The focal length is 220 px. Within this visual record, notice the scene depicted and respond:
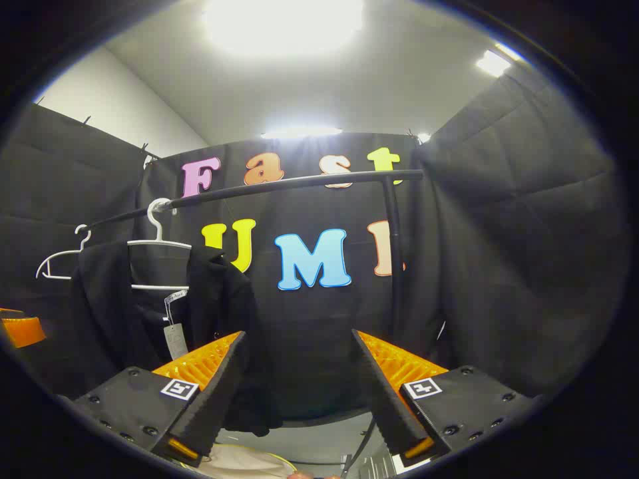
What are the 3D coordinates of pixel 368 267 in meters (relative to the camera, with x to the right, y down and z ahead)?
(0.232, 0.146, 0.979)

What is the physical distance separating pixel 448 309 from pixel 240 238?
1085mm

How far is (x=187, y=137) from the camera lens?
2099 millimetres

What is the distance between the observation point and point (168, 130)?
5.699 ft

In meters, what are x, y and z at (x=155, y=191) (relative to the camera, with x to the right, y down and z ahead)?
(-1.014, -0.356, 1.007)

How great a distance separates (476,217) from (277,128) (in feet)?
9.109

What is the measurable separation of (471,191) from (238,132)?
9.663 ft

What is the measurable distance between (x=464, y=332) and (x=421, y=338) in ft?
0.982

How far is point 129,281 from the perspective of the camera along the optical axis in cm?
24.4

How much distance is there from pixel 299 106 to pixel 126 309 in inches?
110.28

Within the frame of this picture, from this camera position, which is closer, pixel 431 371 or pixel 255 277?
pixel 431 371

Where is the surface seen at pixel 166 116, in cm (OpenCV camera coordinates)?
(-179.2, -172.7, 162.9)

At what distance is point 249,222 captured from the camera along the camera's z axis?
1009 mm

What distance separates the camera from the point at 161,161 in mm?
1064

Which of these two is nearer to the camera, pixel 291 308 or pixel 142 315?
pixel 142 315

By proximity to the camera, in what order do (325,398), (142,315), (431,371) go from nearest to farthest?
(431,371), (142,315), (325,398)

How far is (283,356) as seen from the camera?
84.6 centimetres

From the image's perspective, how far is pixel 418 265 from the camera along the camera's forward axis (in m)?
0.967

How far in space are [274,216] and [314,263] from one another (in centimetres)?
32.4

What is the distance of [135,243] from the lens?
0.274 meters

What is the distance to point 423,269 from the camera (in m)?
0.959

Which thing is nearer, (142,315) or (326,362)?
(142,315)

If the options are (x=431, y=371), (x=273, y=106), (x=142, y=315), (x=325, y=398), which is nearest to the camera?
(x=431, y=371)
